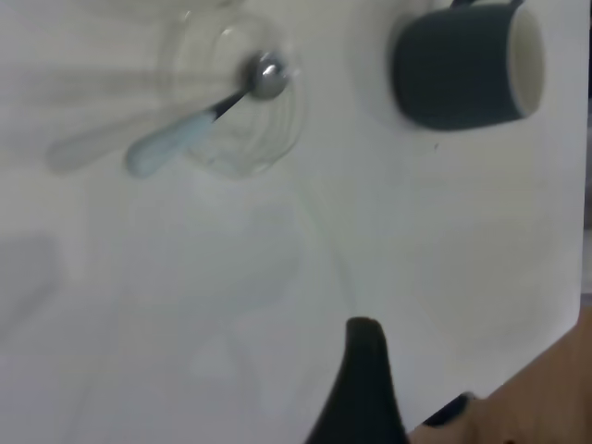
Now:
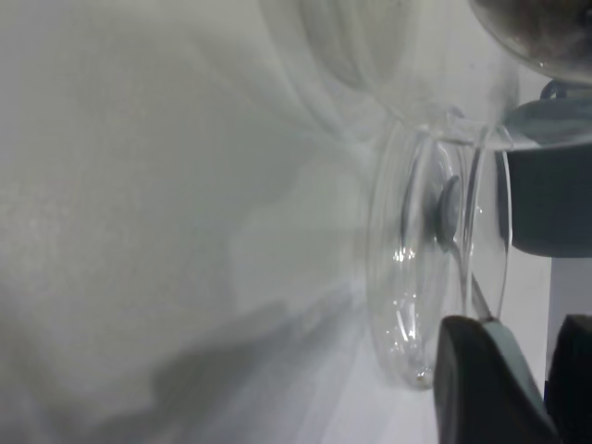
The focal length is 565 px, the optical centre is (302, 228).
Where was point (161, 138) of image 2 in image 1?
out of view
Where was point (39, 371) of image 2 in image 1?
out of view
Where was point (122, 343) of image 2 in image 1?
out of view
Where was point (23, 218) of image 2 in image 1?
out of view
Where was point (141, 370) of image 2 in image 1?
out of view
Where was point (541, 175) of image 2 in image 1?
[419, 67]
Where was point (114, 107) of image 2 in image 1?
out of view
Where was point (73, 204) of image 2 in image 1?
out of view
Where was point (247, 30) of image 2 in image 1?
out of view
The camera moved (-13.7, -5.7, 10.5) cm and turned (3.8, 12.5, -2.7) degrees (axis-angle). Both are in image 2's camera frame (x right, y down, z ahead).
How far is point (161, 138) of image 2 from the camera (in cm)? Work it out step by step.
Same point in image 1: out of view, so can't triangulate
Depth ≈ 8.5 cm
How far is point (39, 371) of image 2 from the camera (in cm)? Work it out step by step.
Same point in image 1: out of view, so can't triangulate
Depth ≈ 6.9 cm
